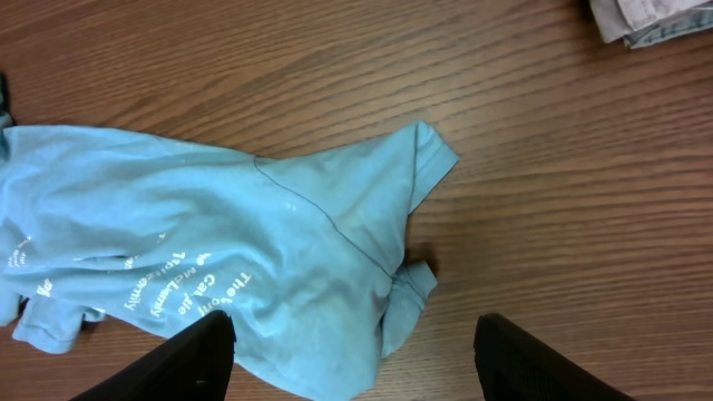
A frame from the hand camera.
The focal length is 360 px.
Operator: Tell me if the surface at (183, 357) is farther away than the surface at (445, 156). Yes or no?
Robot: No
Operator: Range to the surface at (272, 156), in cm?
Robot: Approx. 29.3 cm
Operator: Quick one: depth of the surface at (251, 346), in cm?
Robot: Approx. 28.0 cm
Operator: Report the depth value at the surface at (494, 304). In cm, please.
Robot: Approx. 26.6 cm
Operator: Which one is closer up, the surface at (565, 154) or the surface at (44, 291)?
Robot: The surface at (565, 154)
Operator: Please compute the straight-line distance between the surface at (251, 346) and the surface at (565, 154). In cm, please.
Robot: Approx. 27.2 cm
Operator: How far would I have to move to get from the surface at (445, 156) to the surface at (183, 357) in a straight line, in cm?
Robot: Approx. 22.7 cm
